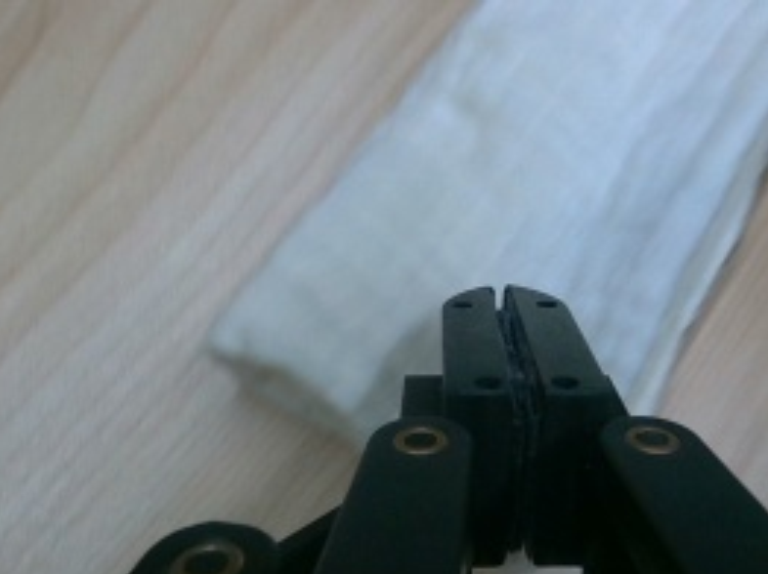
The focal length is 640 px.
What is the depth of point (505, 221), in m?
0.135
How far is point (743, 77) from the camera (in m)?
0.155
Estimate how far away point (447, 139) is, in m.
0.139
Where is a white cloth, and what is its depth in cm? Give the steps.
Pixel: (555, 171)
Endpoints: (395, 115), (712, 280)
Size in the image = sqrt((712 - 395)^2 + (280 - 115)^2) = 357 px
True size ≈ 7.8 cm
Distance = focal length * true size / size in the image = 640 * 7.8 / 357 = 14.0 cm
